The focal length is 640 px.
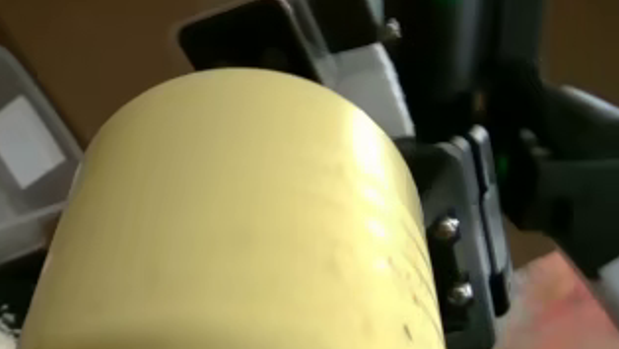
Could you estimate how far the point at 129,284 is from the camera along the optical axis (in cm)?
7.2

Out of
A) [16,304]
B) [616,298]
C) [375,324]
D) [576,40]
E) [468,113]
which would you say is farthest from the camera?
[576,40]

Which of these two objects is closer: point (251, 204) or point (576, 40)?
point (251, 204)

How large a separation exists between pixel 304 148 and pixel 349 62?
0.128 metres

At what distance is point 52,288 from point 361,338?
0.039 meters

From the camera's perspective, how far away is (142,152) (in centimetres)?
9.1

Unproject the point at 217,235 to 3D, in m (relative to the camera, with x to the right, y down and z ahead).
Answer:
(-0.011, 0.007, 0.076)

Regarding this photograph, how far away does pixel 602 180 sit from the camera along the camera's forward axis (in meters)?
0.280

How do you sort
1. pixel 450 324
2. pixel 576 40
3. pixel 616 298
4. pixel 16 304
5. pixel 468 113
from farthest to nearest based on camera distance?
1. pixel 576 40
2. pixel 16 304
3. pixel 616 298
4. pixel 468 113
5. pixel 450 324

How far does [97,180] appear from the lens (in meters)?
0.091

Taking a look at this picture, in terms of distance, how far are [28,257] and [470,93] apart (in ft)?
1.547

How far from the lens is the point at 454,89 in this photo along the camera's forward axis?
0.902ft

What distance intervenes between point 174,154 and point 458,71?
0.669ft

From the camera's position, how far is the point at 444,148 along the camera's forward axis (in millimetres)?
189

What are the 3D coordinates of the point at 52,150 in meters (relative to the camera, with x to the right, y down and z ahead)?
(-0.268, -0.025, 0.644)

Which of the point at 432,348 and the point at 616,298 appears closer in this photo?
the point at 432,348

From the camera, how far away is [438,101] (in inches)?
10.80

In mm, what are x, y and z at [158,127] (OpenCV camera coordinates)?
(-23, -7, 95)

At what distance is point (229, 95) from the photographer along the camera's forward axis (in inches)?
3.85

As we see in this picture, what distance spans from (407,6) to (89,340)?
0.223m

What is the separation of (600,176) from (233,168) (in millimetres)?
233

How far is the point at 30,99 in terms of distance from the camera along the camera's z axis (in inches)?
25.23

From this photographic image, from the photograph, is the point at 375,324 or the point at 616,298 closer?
the point at 375,324
